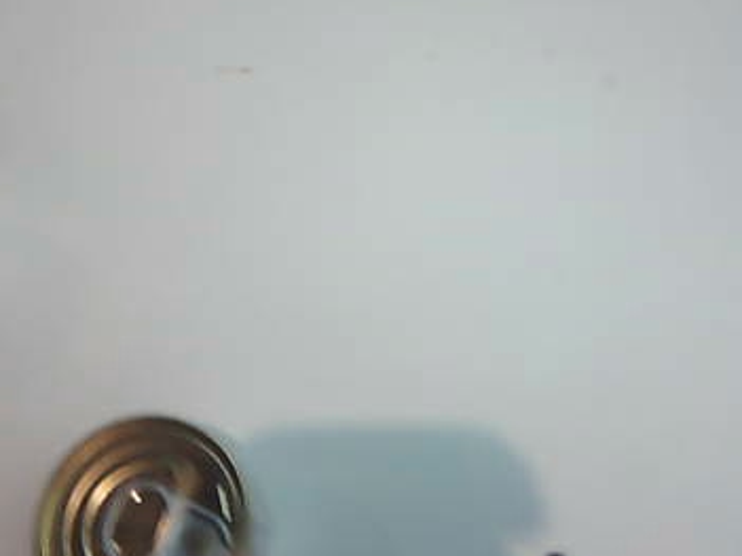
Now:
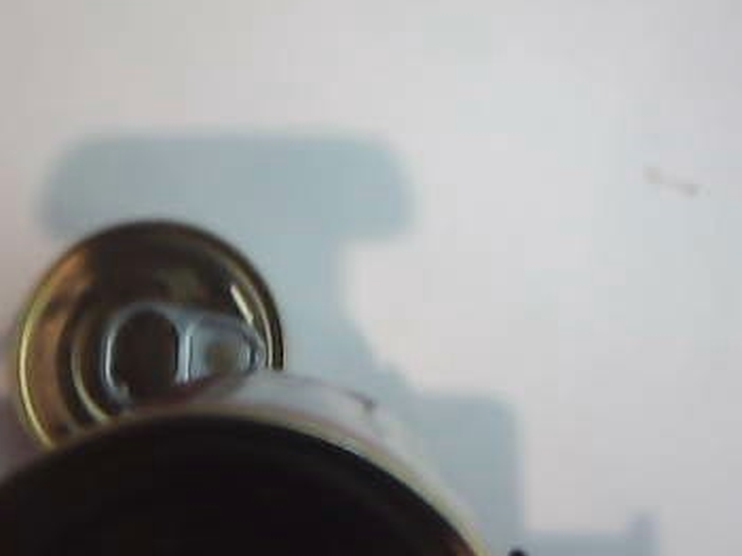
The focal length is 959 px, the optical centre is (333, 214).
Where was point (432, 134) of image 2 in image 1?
[77, 87]
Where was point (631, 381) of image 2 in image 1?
[238, 200]
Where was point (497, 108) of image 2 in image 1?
[120, 60]
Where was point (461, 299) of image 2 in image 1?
[112, 182]
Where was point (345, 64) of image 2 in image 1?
[11, 62]
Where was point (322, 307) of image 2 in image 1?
[14, 214]
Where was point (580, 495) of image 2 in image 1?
[214, 282]
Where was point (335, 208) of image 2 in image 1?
[15, 150]
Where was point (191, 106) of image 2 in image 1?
out of view
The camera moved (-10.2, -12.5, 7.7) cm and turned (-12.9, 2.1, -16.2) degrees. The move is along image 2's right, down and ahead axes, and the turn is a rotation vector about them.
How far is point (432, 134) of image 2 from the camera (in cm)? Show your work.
Match in image 1: (77, 87)
Lens distortion: small
With the camera's turn undone = (77, 87) rotated by (12.9, -2.1, 16.2) degrees = (102, -222)
Parallax in y = -222 - 134 = -356 px
Pixels from centre = -222 - 214 = -436 px
Depth = (focal length * move down - pixels from centre * move ahead) / parallax = (959 * (-12.5) - (-436) * 7.7) / (-356) = (-11987.5 - (-3357.2)) / (-356) = -8630.3 / (-356) = 24.2 cm
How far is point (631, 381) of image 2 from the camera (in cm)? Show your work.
Match in image 1: (238, 200)
Lens distortion: small
With the camera's turn undone = (238, 200) rotated by (12.9, -2.1, 16.2) degrees = (238, -50)
Parallax in y = -50 - 381 = -431 px
Pixels from centre = -50 - 214 = -264 px
Depth = (focal length * move down - pixels from centre * move ahead) / parallax = (959 * (-12.5) - (-264) * 7.7) / (-431) = (-11987.5 - (-2032.8)) / (-431) = -9954.7 / (-431) = 23.1 cm
